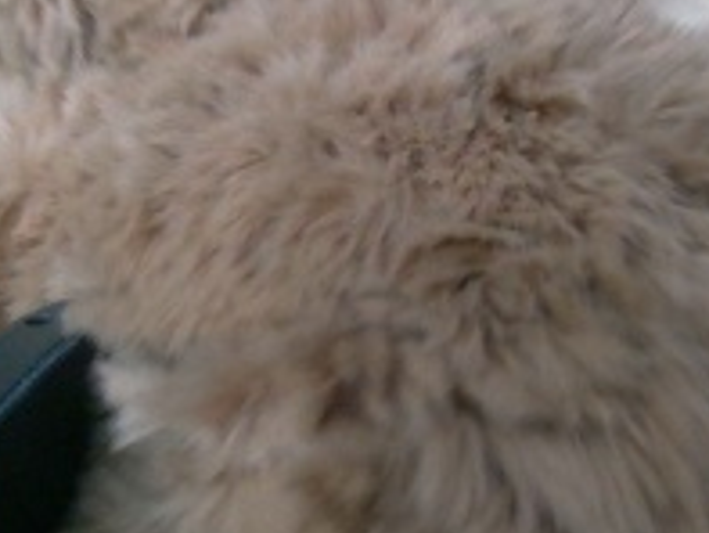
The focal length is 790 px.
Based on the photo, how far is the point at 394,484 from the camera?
6.9 cm

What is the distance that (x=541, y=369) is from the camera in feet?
0.240

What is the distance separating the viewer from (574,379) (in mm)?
73

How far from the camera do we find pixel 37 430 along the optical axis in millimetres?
75

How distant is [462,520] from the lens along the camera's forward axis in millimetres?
67

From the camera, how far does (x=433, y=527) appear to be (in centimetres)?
6.7

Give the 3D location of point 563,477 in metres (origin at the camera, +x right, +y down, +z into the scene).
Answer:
(0.018, 0.019, 0.068)

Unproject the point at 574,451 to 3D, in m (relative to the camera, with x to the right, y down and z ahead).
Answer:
(0.020, 0.017, 0.069)

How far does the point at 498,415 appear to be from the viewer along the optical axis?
0.233 feet

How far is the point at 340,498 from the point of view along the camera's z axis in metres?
0.068

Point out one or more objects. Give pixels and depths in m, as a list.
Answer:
- teddy bear [455, 340]: 0.075 m
